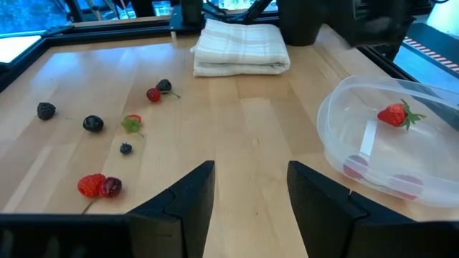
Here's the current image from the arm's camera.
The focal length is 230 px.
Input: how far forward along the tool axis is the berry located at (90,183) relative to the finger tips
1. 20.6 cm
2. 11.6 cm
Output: 2
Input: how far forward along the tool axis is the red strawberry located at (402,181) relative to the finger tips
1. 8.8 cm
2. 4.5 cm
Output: 1
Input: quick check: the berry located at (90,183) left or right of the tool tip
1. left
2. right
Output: 1
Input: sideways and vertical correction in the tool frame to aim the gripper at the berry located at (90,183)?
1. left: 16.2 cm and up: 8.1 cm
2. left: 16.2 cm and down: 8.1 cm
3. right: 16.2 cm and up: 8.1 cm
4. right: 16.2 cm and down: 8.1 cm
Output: 2
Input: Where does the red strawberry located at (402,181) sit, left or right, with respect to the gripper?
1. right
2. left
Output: 1
